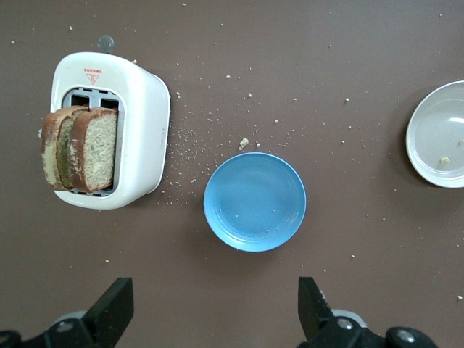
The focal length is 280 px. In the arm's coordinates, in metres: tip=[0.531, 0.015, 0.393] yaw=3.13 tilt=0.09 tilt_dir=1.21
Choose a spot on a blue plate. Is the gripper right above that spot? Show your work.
Blue plate: pixel (255, 196)
Spot straight below the gripper: (235, 174)
Error right in the image ≈ 0.040 m
Error up in the image ≈ -0.046 m
Image right, in the arm's axes = (cos(yaw), sin(yaw)) = (cos(3.13), sin(3.13)) = (-1.000, 0.012)
Image up, in the arm's axes = (-sin(yaw), cos(yaw)) = (-0.012, -1.000)
Move = error right * image right + error up * image up = 0.040 * (-1.000, 0.012) + (-0.046) * (-0.012, -1.000) = (-0.039, 0.046) m
Target = tip + move = (0.531, 0.015) + (-0.039, 0.046) = (0.492, 0.061) m
Distance to move = sqrt((-0.039)^2 + 0.046^2) = 0.060 m
Lined up (within 0.02 m)? 0.060 >= 0.02, so no
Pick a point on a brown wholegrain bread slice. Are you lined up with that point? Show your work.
Brown wholegrain bread slice: pixel (59, 122)
Spot straight below the gripper: (235, 174)
Error right in the image ≈ -0.200 m
Error up in the image ≈ 0.101 m
Image right, in the arm's axes = (cos(yaw), sin(yaw)) = (cos(3.13), sin(3.13)) = (-1.000, 0.012)
Image up, in the arm's axes = (-sin(yaw), cos(yaw)) = (-0.012, -1.000)
Move = error right * image right + error up * image up = -0.200 * (-1.000, 0.012) + 0.101 * (-0.012, -1.000) = (0.199, -0.103) m
Target = tip + move = (0.531, 0.015) + (0.199, -0.103) = (0.730, -0.088) m
Distance to move = sqrt(0.199^2 + (-0.103)^2) = 0.224 m
Lined up (within 0.02 m)? 0.224 >= 0.02, so no
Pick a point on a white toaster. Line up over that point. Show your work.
White toaster: pixel (104, 80)
Spot straight below the gripper: (235, 174)
Error right in the image ≈ -0.171 m
Error up in the image ≈ 0.158 m
Image right, in the arm's axes = (cos(yaw), sin(yaw)) = (cos(3.13), sin(3.13)) = (-1.000, 0.012)
Image up, in the arm's axes = (-sin(yaw), cos(yaw)) = (-0.012, -1.000)
Move = error right * image right + error up * image up = -0.171 * (-1.000, 0.012) + 0.158 * (-0.012, -1.000) = (0.169, -0.160) m
Target = tip + move = (0.531, 0.015) + (0.169, -0.160) = (0.700, -0.145) m
Distance to move = sqrt(0.169^2 + (-0.160)^2) = 0.233 m
Lined up to begin with (within 0.02 m)? 0.233 >= 0.02, so no
